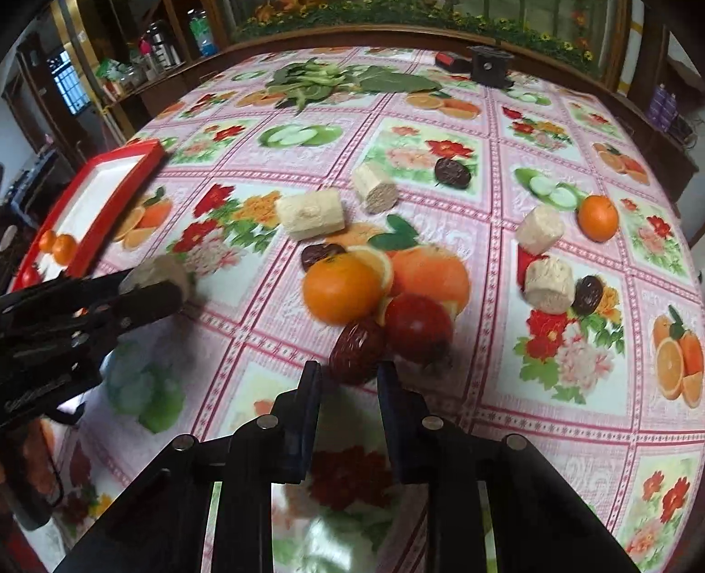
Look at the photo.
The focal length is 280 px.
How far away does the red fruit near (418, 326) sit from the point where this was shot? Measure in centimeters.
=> 11 cm
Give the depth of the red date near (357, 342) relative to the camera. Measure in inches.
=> 5 in
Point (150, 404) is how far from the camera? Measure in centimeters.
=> 12 cm
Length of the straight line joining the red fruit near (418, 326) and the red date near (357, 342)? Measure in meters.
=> 0.03 m
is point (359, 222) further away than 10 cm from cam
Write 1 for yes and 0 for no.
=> 1
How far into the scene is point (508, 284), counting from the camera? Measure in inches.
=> 6 in
